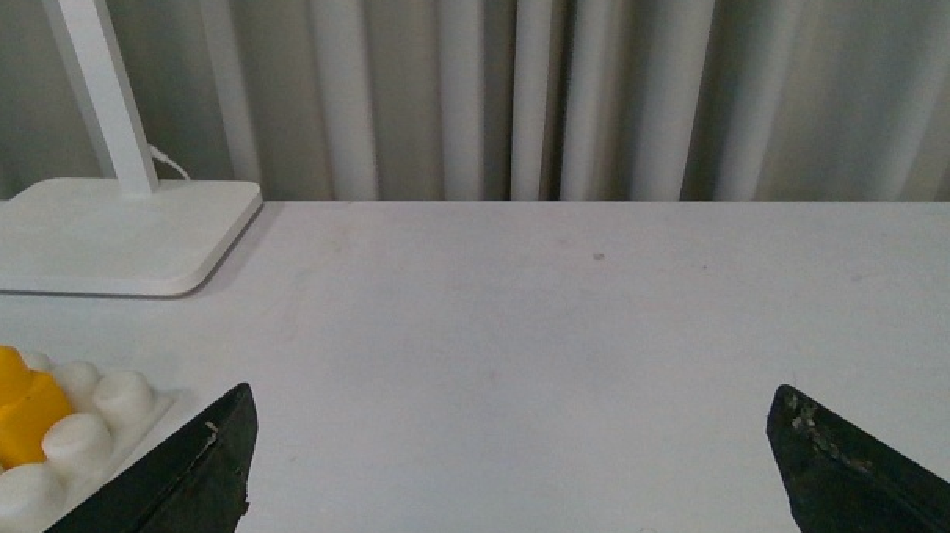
Depth-wise, along the approach, the yellow block at (3, 405) lies in front of the fingers by 13.3 cm.
For the arm to point straight at the yellow block at (3, 405), its up/down shift in the gripper's own frame is 12.7 cm down.
To reach the yellow block at (3, 405), the hand has to go left.
